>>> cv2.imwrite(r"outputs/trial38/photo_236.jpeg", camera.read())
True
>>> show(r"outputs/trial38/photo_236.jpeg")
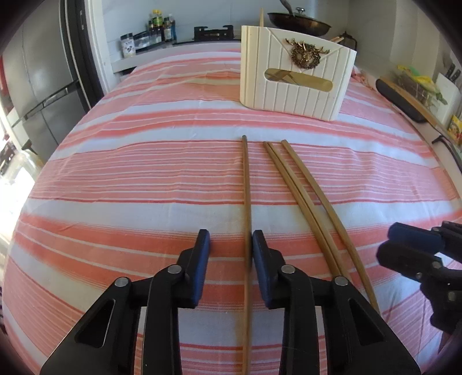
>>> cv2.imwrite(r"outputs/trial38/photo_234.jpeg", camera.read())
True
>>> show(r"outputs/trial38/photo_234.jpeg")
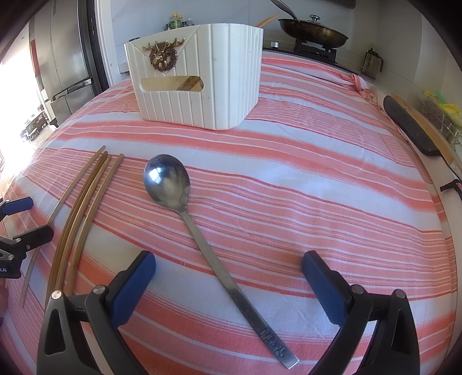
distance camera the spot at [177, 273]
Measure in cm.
10.2 centimeters
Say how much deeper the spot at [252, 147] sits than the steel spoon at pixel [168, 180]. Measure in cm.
4.9 centimeters
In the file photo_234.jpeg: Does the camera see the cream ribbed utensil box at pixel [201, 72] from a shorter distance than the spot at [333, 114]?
Yes
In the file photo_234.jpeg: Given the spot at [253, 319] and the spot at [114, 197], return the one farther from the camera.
The spot at [114, 197]
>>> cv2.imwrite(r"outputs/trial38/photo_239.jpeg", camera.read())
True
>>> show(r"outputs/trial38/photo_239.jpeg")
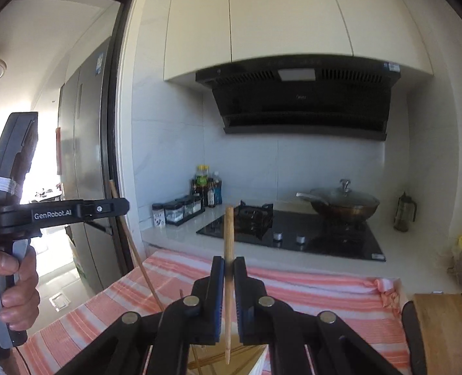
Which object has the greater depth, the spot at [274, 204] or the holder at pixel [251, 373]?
The spot at [274, 204]
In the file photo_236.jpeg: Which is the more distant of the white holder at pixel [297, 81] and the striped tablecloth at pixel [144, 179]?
The white holder
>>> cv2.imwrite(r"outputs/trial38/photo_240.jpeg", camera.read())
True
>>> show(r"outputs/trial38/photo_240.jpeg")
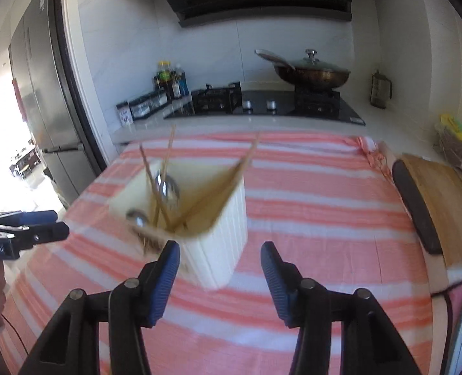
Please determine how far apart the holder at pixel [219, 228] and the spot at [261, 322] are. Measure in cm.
14.2 centimeters
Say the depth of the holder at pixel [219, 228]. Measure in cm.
19.2 centimeters
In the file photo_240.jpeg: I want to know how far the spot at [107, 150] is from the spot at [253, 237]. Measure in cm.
74.3 centimeters
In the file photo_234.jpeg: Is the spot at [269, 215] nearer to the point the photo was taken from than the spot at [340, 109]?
Yes
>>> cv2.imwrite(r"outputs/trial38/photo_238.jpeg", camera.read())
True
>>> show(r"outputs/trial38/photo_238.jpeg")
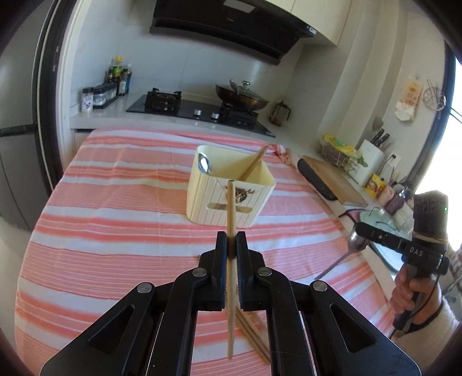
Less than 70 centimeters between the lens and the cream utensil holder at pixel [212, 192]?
Yes
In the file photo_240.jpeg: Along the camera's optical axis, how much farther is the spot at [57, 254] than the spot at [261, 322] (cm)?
9.4 centimeters
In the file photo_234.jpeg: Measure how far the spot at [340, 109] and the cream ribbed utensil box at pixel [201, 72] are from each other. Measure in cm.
26.5 centimeters
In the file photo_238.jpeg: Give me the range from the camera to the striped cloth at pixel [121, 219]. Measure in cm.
30.4 centimeters
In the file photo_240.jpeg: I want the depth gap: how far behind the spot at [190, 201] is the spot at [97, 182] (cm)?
20.9 centimeters
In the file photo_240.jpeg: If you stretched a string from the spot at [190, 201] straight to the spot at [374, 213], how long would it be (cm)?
34.9 centimeters
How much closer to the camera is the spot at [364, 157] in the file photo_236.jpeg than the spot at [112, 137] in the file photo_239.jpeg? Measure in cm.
51.9 centimeters
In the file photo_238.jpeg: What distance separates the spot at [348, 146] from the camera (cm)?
78.1 centimeters
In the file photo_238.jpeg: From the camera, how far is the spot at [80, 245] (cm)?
22.5 centimeters
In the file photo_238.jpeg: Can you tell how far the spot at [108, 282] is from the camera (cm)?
20.6 centimeters
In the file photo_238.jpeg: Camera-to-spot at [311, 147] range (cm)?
98.5 centimeters
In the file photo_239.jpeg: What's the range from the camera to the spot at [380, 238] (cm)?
65.8 centimeters
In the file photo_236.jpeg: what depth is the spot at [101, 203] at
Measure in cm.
14.0 centimeters
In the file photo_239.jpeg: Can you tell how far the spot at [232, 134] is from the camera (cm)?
117.9 centimeters
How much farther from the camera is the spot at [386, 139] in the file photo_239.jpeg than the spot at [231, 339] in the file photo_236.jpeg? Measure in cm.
72.4 centimeters
